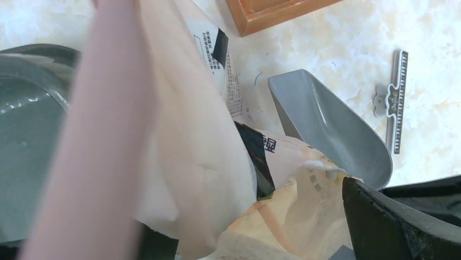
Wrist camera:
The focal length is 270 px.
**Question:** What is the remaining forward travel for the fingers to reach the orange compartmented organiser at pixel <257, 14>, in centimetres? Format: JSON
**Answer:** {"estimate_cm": 22.0}

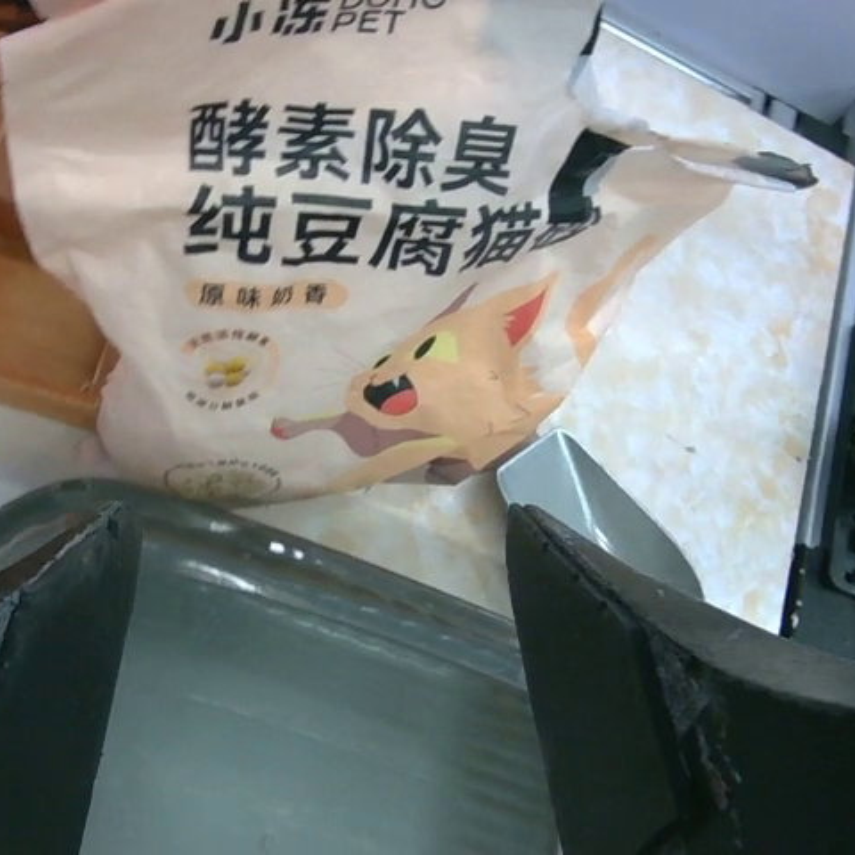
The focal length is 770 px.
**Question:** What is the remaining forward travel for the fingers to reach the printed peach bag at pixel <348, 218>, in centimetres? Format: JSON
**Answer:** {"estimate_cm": 13.1}

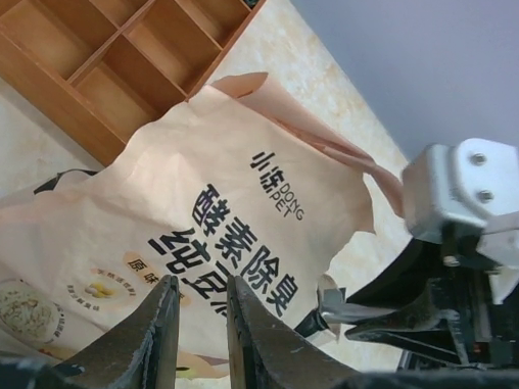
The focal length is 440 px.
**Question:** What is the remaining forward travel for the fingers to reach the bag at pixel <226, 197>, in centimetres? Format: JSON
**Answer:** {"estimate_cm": 8.1}

